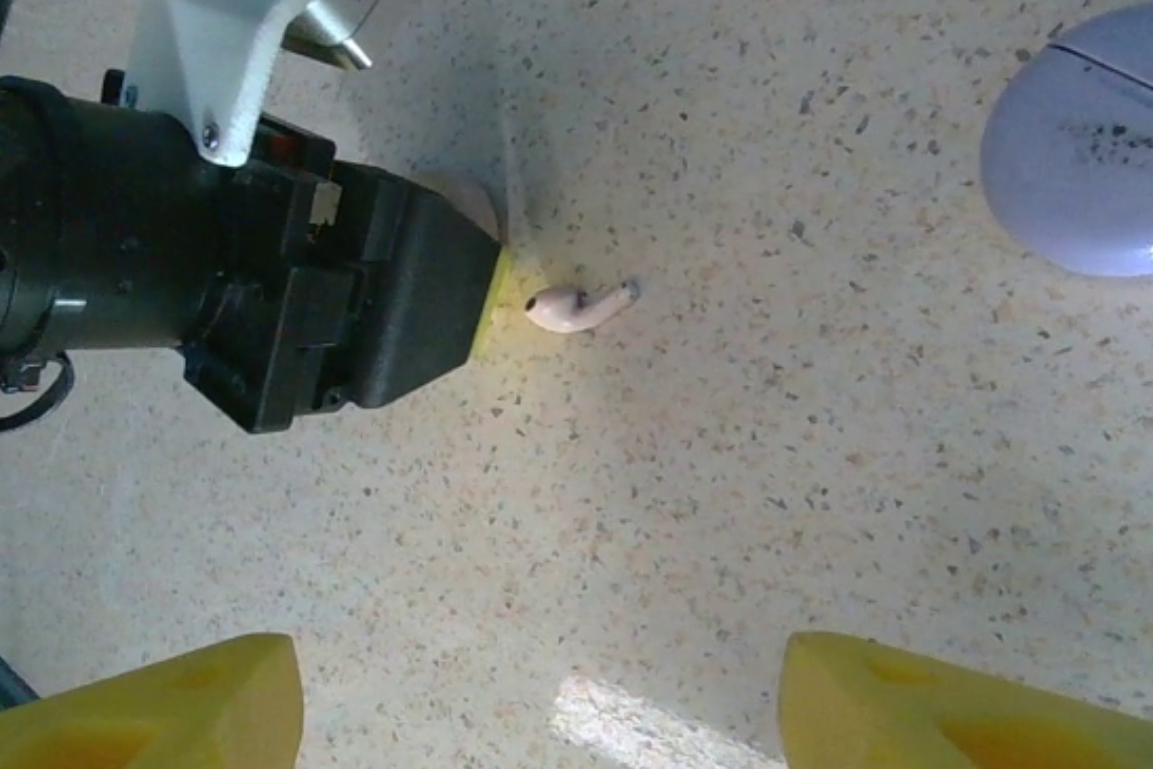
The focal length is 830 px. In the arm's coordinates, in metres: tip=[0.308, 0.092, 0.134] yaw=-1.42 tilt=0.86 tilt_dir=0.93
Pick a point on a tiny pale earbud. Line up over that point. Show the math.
Tiny pale earbud: at (561, 310)
Spot straight below the gripper: (880, 561)
Gap right in the picture ≈ -0.082 m
Gap up in the picture ≈ 0.067 m
Picture right, in the arm's axes = (cos(yaw), sin(yaw)) = (cos(-1.42), sin(-1.42)) = (0.150, -0.989)
Picture up, in the arm's axes = (-sin(yaw), cos(yaw)) = (0.989, 0.150)
Move = gap right × picture right + gap up × picture up = -0.082 × (0.150, -0.989) + 0.067 × (0.989, 0.150) = (0.054, 0.091) m
Target = tip + move = (0.308, 0.092) + (0.054, 0.091) = (0.362, 0.183) m
Length of the move = √(0.054² + 0.091²) = 0.106 m
Lined up before the move (within 0.02 m)? 0.106 ≥ 0.02, so no
